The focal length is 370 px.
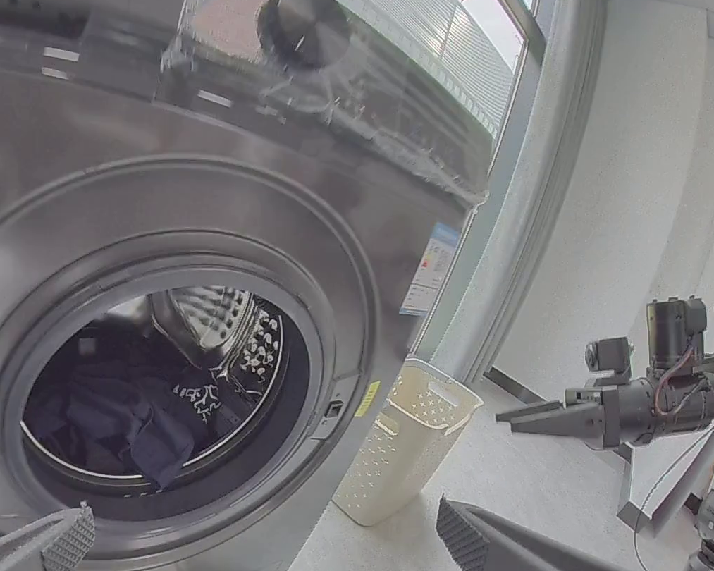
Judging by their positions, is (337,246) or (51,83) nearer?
(51,83)

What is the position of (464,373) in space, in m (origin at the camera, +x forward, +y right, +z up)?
(2.093, 0.630, -0.490)

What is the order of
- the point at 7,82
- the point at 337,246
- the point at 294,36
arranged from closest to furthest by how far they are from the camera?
the point at 7,82
the point at 294,36
the point at 337,246

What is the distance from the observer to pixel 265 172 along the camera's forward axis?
24.3 centimetres

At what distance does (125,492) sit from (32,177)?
35.8 centimetres

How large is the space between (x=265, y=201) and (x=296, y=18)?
12.5 centimetres

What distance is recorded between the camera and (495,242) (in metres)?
1.914

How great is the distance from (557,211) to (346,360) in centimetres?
230.1

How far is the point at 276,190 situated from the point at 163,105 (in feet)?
0.325

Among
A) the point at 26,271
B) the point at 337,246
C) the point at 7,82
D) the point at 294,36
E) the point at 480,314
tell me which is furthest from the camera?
the point at 480,314

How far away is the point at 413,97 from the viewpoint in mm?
310

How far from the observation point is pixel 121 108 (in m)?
0.163

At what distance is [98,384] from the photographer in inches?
14.82

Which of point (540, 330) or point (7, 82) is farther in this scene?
point (540, 330)

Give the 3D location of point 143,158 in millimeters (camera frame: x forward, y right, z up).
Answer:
(184, -119, 78)

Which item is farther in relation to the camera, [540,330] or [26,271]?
[540,330]

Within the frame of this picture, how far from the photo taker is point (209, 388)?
51.6cm

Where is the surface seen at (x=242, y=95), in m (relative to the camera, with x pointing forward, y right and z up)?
(0.205, -0.064, 0.118)

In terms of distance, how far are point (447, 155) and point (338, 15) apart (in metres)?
0.175

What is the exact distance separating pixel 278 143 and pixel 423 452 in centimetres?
74.3

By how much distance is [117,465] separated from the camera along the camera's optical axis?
1.126 ft

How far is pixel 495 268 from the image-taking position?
190.1cm

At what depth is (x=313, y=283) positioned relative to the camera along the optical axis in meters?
0.323
